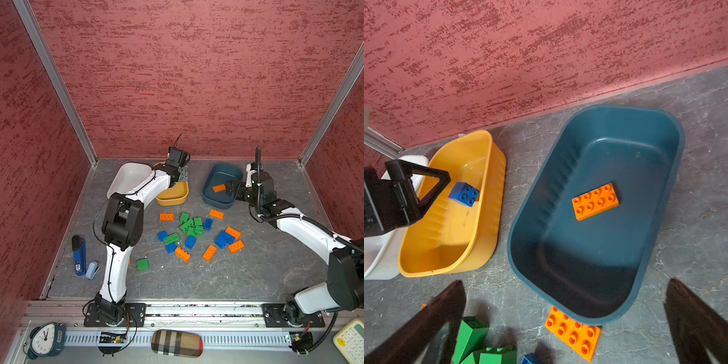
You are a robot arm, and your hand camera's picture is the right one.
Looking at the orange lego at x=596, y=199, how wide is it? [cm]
roughly 3.3 cm
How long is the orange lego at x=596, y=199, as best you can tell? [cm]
roughly 6.2 cm
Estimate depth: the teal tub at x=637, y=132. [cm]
roughly 30.0 cm
